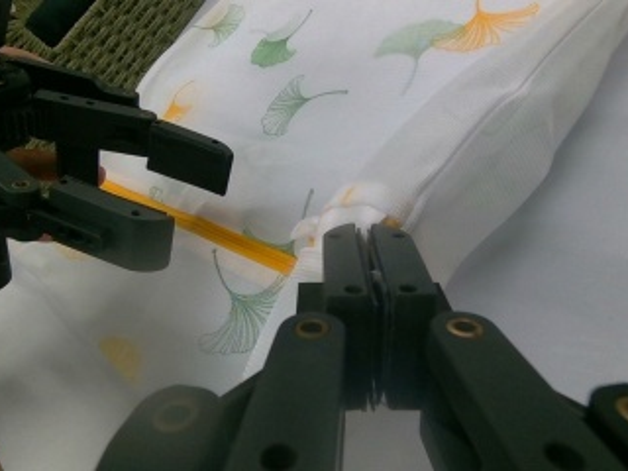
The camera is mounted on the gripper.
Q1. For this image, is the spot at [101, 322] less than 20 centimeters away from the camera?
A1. No

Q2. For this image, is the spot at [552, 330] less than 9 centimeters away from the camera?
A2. No

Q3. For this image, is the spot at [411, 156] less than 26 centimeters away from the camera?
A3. Yes

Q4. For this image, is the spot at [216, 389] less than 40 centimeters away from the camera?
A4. Yes

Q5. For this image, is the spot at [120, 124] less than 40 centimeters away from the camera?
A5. Yes

